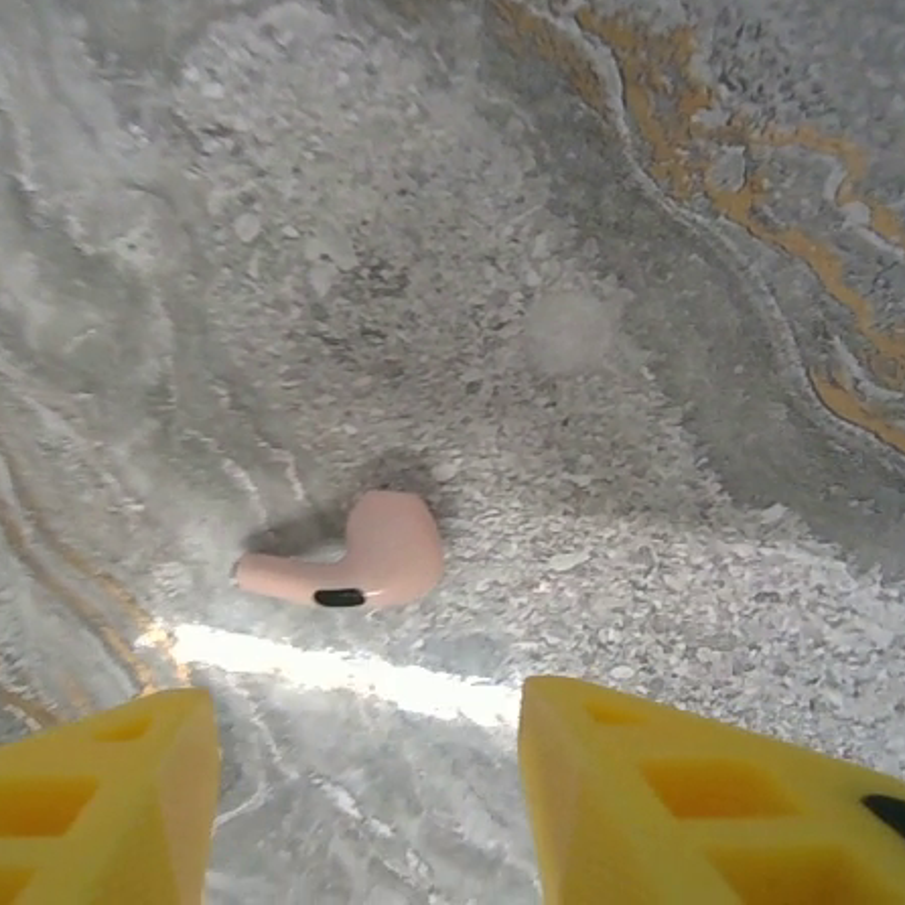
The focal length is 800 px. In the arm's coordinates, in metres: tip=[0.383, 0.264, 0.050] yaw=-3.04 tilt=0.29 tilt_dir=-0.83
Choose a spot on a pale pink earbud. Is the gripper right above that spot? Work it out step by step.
Pale pink earbud: pixel (392, 561)
Going straight down, the gripper lands at: (396, 616)
Error right in the image ≈ 0.000 m
Error up in the image ≈ 0.009 m
Image right, in the arm's axes = (cos(yaw), sin(yaw)) = (cos(-3.04), sin(-3.04)) = (-0.995, -0.101)
Image up, in the arm's axes = (-sin(yaw), cos(yaw)) = (0.101, -0.995)
Move = error right · image right + error up · image up = 0.000 · (-0.995, -0.101) + 0.009 · (0.101, -0.995) = (0.001, -0.009) m
New position = tip + move = (0.383, 0.264) + (0.001, -0.009) = (0.384, 0.255) m
Distance to move = √(0.001² + (-0.009)²) = 0.009 m
Lined up (within 0.02 m)? 0.009 < 0.02, so yes
